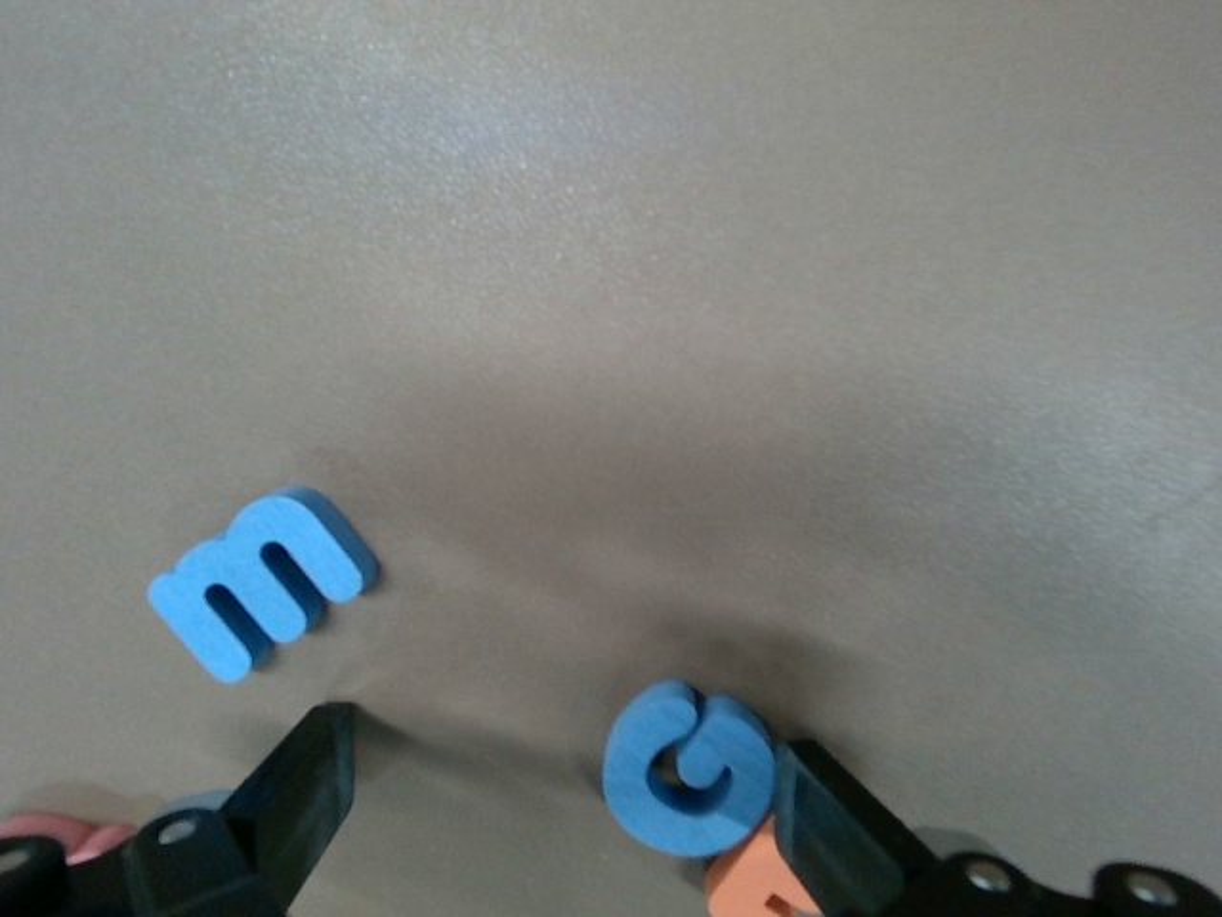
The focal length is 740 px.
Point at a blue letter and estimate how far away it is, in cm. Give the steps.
Location: (256, 583)
Endpoints: (183, 642), (344, 519)
Apparent size = √((344 - 183)² + (642 - 519)²) = 203 px
True size ≈ 3.8 cm
Distance from the camera = focal length × true size / apparent size = 740 × 3.8 / 203 = 13.9 cm
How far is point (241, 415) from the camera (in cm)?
13.4
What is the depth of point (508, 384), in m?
0.131
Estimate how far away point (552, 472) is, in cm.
13.4
